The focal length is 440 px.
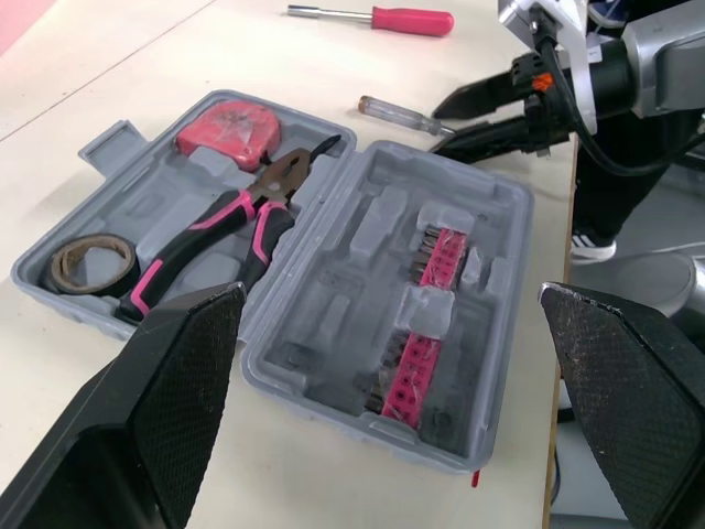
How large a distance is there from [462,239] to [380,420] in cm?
12.5

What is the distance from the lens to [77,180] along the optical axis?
282 mm

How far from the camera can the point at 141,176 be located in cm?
27.5

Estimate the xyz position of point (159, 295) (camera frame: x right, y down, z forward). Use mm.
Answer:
(-102, 16, 227)

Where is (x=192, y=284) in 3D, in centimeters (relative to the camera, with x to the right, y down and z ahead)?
(-8.7, 1.1, 23.4)

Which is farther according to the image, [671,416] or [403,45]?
[403,45]

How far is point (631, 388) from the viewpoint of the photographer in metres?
0.070

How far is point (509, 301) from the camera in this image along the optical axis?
0.795 ft

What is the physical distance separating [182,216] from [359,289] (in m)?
0.115

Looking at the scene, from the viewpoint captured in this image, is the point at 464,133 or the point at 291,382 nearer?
the point at 291,382

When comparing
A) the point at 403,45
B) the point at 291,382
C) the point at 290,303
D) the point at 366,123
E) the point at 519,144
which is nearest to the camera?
the point at 291,382

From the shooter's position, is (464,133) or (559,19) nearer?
(559,19)

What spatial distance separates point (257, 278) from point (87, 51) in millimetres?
300

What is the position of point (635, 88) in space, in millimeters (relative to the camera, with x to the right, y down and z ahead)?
(187, -117, 284)

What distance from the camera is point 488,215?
292 mm

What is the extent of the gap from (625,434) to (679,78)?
0.295 metres

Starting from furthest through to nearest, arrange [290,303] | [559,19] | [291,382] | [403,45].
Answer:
[403,45]
[559,19]
[290,303]
[291,382]

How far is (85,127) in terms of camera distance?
315mm

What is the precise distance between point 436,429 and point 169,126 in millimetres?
256

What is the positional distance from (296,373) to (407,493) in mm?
73

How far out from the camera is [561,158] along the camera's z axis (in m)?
0.362

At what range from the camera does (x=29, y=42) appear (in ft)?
1.230

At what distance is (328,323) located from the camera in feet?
0.757
